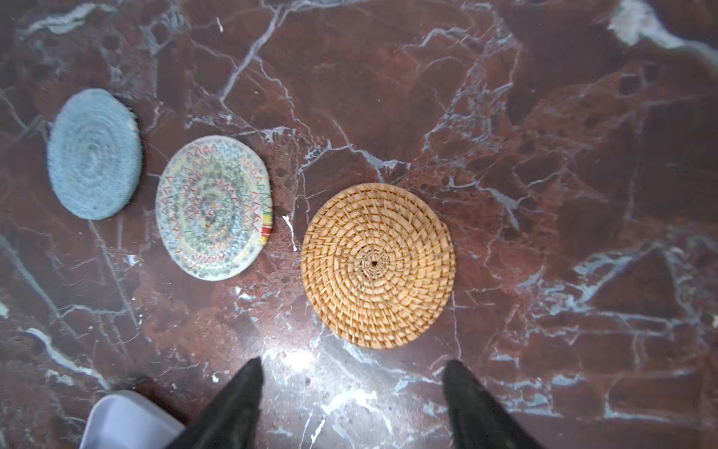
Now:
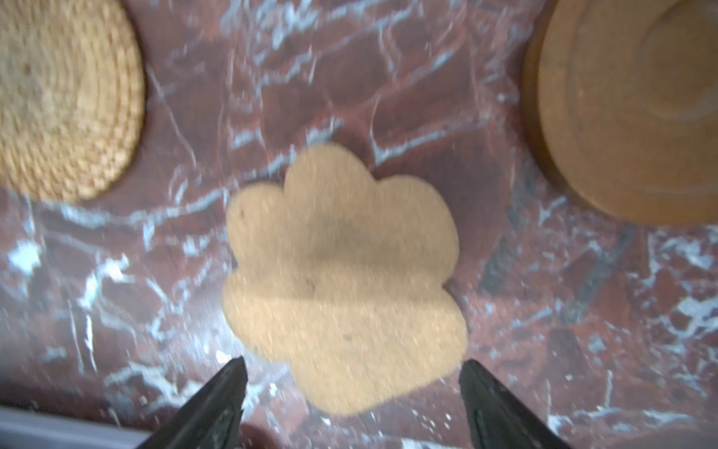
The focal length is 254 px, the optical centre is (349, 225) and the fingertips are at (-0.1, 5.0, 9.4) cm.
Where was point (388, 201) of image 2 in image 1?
out of view
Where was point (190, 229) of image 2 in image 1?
[434, 398]
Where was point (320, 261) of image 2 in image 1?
out of view
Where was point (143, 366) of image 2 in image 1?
out of view
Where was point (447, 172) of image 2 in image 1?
out of view
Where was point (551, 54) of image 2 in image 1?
out of view
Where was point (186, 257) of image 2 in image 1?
[423, 414]
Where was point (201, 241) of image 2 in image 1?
[439, 409]
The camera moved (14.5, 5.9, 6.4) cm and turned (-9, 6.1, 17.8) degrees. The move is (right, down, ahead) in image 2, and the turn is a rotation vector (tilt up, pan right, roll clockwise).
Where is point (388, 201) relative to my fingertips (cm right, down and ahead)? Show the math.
In image 1: out of view, so can't triangulate
Depth by eye: about 11.1 cm
Right of the camera = (x - centre x) * depth / focal length = (388 - 349) * 11.1 / 254 = 1.7 cm
Down from the camera = (y - centre y) * depth / focal length = (201 - 225) * 11.1 / 254 = -1.0 cm
Offset = (right, down, depth) - fingertips = (1.7, -1.0, 11.1) - (-0.1, 5.0, 9.4) = (1.8, -6.0, 1.7) cm
Between the fingers? no
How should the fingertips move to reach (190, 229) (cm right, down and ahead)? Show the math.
In image 1: (434, 398)
Lens distortion: small
Without the rotation = (434, 398) rotated by (9, -6.1, -17.8) degrees = (437, 315)
Disparity in x = 437 - 190 = 247 px
Pixels from centre = 437 - 349 = 88 px
Depth = (focal length * move right - pixels from centre * move ahead) / disparity = (254 * 14.5 - 88 * 6.4) / 247 = (3683 - 563.2) / 247 = 3119.8 / 247 = 12.6 cm
Right of the camera = (x - centre x) * depth / focal length = (190 - 349) * 12.6 / 254 = -7.9 cm
Down from the camera = (y - centre y) * depth / focal length = (229 - 225) * 12.6 / 254 = 0.2 cm
Offset = (right, down, depth) - fingertips = (-7.9, 0.2, 12.6) - (-0.1, 5.0, 9.4) = (-7.8, -4.8, 3.2) cm
Between the fingers? no
